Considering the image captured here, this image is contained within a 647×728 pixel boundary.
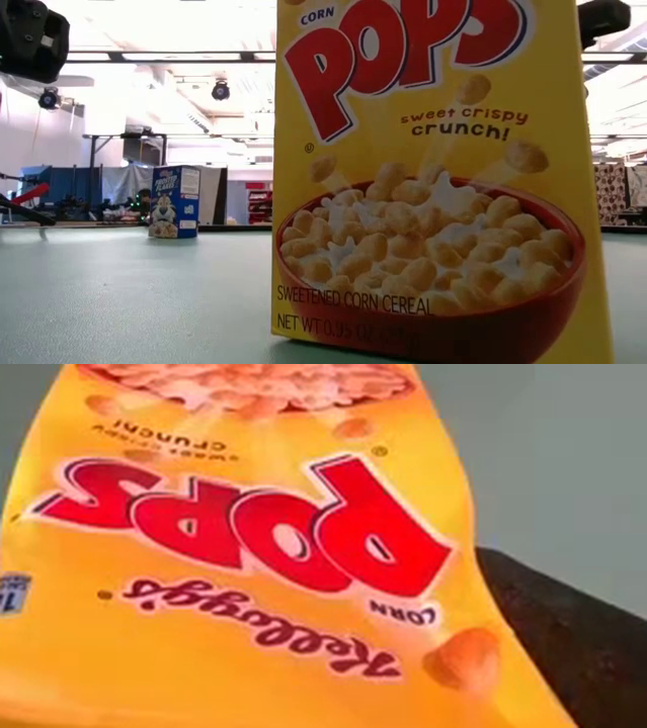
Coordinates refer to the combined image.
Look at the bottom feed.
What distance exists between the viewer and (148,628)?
0.084 meters

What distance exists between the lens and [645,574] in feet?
0.983

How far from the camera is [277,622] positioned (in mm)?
89

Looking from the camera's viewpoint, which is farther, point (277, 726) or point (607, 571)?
point (607, 571)

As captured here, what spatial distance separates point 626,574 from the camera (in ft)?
0.982

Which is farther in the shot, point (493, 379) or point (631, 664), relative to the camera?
point (493, 379)

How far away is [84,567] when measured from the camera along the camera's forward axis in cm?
9.0

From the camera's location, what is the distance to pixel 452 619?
96mm

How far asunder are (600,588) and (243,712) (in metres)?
0.247

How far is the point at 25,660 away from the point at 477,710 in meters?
0.047

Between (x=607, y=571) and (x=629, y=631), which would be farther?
(x=607, y=571)

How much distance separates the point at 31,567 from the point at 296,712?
3.6cm

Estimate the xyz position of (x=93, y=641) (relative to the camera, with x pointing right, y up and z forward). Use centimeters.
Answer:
(-2.5, -1.0, 8.1)

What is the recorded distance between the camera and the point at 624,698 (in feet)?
0.263

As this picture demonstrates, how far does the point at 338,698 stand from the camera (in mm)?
82

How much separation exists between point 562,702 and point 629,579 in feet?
0.753

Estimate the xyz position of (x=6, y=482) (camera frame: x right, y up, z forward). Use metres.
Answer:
(-0.122, 0.024, 0.281)
